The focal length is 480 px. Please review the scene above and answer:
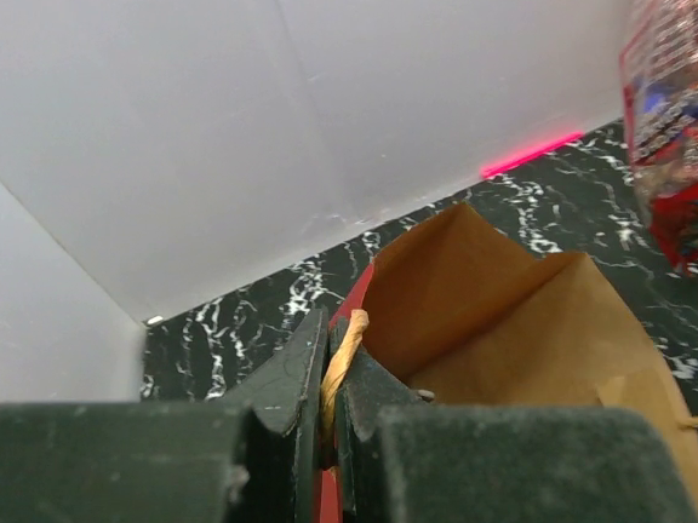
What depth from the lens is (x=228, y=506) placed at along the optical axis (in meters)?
0.033

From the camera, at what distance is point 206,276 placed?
28.97 inches

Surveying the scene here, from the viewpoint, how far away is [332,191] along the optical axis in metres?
0.705

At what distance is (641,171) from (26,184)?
671mm

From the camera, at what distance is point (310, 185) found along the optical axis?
2.271 ft

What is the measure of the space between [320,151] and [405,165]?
0.425ft

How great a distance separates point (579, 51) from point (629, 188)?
215mm

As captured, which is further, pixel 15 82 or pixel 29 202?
pixel 29 202

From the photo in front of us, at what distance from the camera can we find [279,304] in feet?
2.207

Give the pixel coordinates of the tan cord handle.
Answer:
[352, 326]

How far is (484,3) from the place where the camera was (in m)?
0.608

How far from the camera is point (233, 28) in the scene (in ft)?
1.834

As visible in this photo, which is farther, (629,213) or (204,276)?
(204,276)

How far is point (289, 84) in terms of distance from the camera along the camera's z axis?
60.8cm

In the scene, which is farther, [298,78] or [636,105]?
[298,78]

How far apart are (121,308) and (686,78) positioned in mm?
737

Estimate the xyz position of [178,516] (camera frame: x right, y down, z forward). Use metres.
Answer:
(-0.011, 0.016, 0.029)

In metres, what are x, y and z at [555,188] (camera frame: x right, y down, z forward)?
(0.282, -0.100, 0.655)
